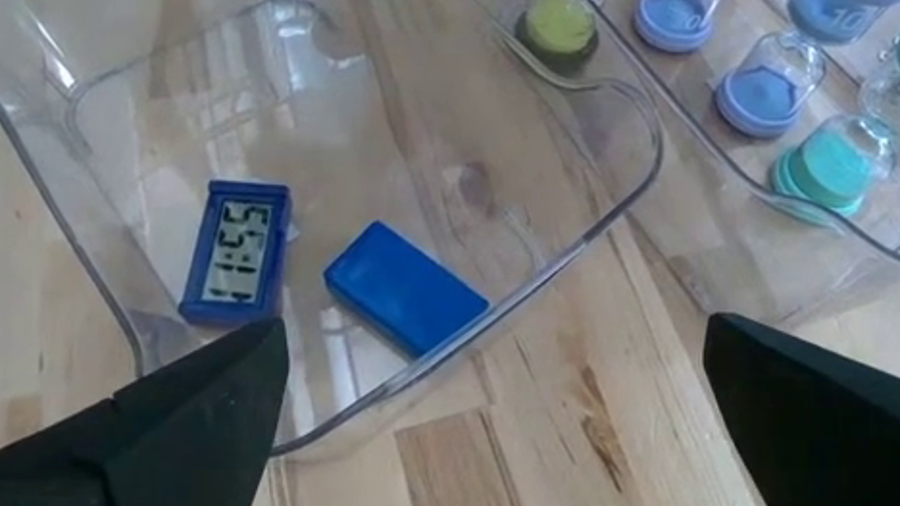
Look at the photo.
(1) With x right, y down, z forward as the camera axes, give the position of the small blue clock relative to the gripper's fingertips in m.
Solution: (-0.099, 0.008, 0.141)
